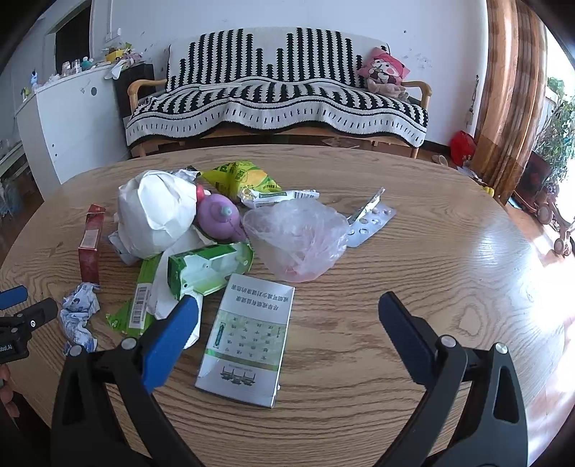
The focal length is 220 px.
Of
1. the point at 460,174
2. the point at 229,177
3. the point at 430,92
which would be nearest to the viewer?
the point at 229,177

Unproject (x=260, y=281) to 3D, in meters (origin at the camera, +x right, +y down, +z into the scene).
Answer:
(-0.023, 0.036, 0.171)

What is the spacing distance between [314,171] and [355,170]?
7.7 cm

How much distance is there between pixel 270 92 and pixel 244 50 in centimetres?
62.5

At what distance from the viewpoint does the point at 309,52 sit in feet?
3.555

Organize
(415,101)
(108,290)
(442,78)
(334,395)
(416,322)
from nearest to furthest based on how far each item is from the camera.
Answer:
(416,322)
(334,395)
(108,290)
(415,101)
(442,78)

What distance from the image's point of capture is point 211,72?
109.6cm

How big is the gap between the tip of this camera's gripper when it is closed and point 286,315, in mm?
35

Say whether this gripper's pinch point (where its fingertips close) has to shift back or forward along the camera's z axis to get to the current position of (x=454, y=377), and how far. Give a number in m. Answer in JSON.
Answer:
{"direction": "back", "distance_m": 0.086}

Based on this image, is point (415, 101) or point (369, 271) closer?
point (369, 271)

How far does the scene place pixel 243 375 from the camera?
0.123 m

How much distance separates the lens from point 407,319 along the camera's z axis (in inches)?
3.10

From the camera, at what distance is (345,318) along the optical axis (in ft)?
0.571

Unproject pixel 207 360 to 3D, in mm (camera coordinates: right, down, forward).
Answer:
(-56, 86, 127)

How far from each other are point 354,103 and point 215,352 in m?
1.082

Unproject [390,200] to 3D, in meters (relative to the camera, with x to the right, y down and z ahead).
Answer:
(0.150, -0.052, 0.300)

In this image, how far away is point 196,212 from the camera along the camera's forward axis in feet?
0.638

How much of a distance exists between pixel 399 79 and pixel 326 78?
0.492 metres

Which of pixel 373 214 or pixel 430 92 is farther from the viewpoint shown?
pixel 430 92

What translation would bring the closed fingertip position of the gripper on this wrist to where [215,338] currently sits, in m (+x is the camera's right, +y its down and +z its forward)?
(-0.053, 0.036, 0.009)

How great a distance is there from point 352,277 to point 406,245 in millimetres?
89

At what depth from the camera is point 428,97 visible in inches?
34.07

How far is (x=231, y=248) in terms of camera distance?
0.173 metres

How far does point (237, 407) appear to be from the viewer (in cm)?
11.9

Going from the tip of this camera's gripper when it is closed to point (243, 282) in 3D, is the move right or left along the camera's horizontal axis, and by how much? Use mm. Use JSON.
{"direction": "left", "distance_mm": 37}

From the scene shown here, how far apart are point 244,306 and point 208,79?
1527 millimetres
